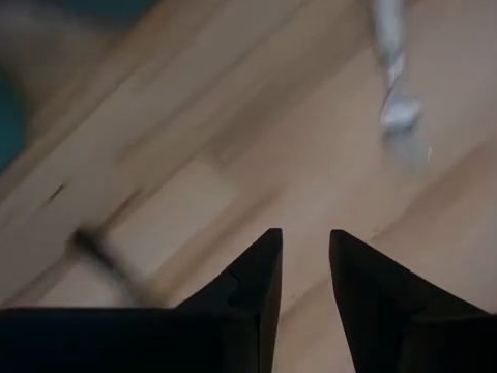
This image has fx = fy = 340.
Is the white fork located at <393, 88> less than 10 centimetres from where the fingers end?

no

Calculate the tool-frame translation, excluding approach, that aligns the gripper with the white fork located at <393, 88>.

right: 7.0 centimetres and up: 4.2 centimetres

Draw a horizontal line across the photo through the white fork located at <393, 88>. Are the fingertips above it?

no

